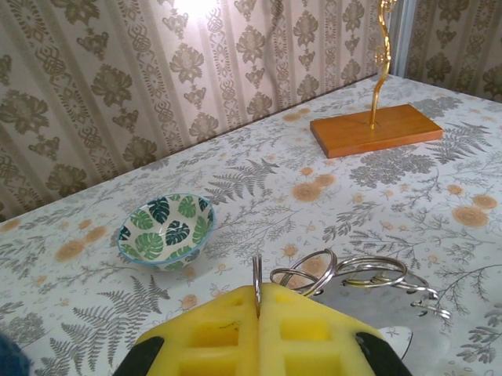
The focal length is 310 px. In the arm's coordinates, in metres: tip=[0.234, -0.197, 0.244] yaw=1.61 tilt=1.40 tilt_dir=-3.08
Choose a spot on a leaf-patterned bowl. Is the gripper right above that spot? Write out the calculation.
Leaf-patterned bowl: at (165, 234)
Going straight down, the gripper lands: below the picture
Gap right in the picture ≈ -0.154 m
Gap up in the picture ≈ 0.256 m
Picture right, in the arm's axes = (cos(yaw), sin(yaw)) = (cos(1.61), sin(1.61)) = (-0.039, 0.999)
Picture up, in the arm's axes = (-sin(yaw), cos(yaw)) = (-0.999, -0.039)
Move = gap right · picture right + gap up · picture up = -0.154 · (-0.039, 0.999) + 0.256 · (-0.999, -0.039) = (-0.250, -0.164) m
New position = tip + move = (0.234, -0.197) + (-0.250, -0.164) = (-0.016, -0.361) m
Length of the move = √((-0.250)² + (-0.164)²) = 0.299 m
Lined up (within 0.02 m)? 0.299 ≥ 0.02, so no
